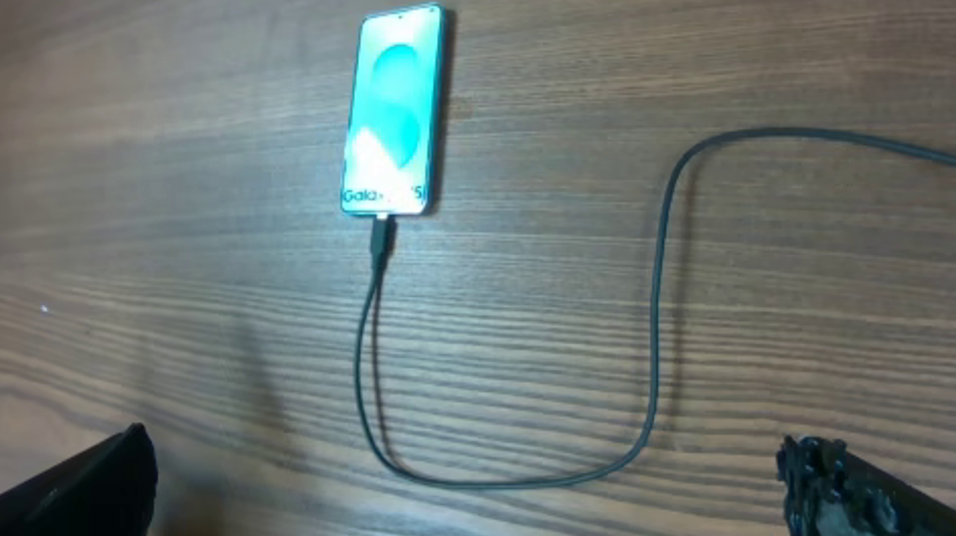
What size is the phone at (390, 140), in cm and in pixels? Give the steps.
True size: about 14.5 cm
Edges: (384, 212), (403, 9)
Apparent size = sqrt((403 - 384)^2 + (212 - 9)^2) = 204 px
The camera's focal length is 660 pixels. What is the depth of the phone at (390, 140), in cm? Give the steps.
Depth = focal length * true size / apparent size = 660 * 14.5 / 204 = 46.9 cm
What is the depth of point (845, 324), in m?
0.314
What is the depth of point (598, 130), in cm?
38.8
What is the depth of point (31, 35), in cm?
68.1
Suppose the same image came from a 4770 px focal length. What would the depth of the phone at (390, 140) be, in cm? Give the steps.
Depth = focal length * true size / apparent size = 4770 * 14.5 / 204 = 339.0 cm
